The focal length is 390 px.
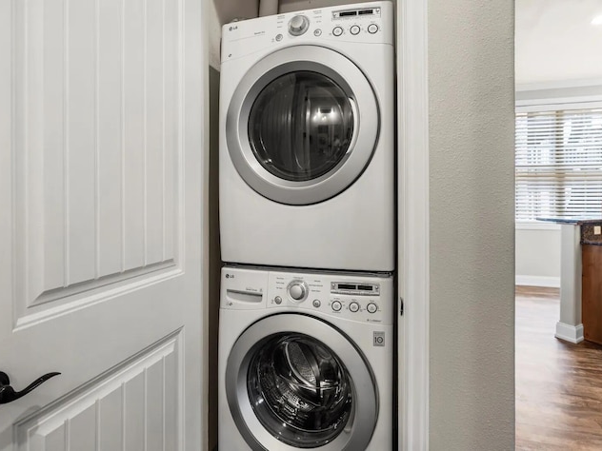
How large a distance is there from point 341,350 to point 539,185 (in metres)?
5.10

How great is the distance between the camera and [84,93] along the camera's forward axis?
0.81 meters

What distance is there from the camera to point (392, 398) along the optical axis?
128cm

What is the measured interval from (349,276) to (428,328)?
0.35 m

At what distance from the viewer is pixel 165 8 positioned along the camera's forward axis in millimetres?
1075

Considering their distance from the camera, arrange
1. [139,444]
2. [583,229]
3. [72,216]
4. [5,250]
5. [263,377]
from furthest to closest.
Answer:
[583,229], [263,377], [139,444], [72,216], [5,250]

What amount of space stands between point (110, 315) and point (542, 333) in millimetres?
3648

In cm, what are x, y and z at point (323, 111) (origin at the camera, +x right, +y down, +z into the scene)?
(8, -39, 133)

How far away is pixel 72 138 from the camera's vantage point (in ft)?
2.56

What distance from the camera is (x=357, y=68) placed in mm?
1253

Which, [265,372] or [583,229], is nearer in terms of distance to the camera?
[265,372]

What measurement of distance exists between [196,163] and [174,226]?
0.77 ft

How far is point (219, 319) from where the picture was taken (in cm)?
146

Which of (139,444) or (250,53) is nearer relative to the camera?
(139,444)

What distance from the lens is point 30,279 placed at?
70 cm

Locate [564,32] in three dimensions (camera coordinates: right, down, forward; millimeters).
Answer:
(2444, -1790, 3645)

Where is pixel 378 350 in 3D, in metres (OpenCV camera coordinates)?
(0.24, 0.39, 1.24)

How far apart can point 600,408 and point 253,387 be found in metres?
2.03

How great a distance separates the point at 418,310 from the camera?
1.01 metres

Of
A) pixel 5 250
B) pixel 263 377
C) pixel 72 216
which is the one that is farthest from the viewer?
pixel 263 377

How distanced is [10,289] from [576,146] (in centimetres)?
611

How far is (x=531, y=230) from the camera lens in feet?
17.4

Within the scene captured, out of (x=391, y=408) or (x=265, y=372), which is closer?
(x=391, y=408)
